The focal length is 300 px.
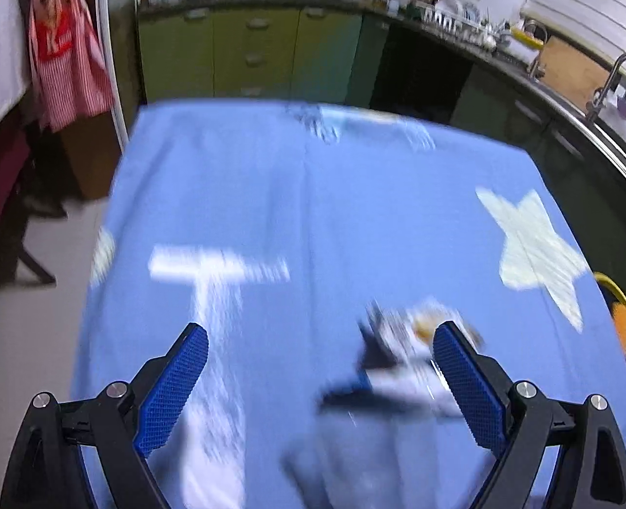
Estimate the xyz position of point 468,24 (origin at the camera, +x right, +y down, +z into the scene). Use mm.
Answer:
(746, -1095, 973)

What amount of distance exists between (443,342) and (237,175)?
255mm

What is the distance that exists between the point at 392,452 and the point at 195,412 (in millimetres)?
127

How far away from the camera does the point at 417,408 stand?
0.584 feet

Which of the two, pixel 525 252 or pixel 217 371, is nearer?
pixel 217 371

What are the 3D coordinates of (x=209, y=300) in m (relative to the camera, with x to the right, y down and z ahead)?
(-0.075, 0.034, 0.208)

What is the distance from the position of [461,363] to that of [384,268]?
0.541 ft

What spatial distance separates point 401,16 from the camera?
126.1 cm

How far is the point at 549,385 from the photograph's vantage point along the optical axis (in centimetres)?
19.0

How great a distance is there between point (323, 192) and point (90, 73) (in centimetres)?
98.1

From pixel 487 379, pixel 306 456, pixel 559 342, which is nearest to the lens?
pixel 487 379

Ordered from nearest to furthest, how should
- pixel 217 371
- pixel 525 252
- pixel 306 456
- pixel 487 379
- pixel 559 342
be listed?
pixel 487 379 < pixel 306 456 < pixel 217 371 < pixel 559 342 < pixel 525 252

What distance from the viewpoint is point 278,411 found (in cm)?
16.9

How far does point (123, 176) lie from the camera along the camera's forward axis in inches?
10.89

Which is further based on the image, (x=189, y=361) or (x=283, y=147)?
(x=283, y=147)

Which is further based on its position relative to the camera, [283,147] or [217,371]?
[283,147]

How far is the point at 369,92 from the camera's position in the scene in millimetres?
1512

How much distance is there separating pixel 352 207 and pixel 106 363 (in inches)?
9.90

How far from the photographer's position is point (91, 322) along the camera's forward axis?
180 mm

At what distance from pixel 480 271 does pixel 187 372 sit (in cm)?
26.7

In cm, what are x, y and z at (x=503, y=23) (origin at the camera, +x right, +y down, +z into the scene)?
(99.3, -119.6, 96.7)

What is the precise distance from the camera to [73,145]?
0.868 m

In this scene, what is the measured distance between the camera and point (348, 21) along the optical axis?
1307 millimetres
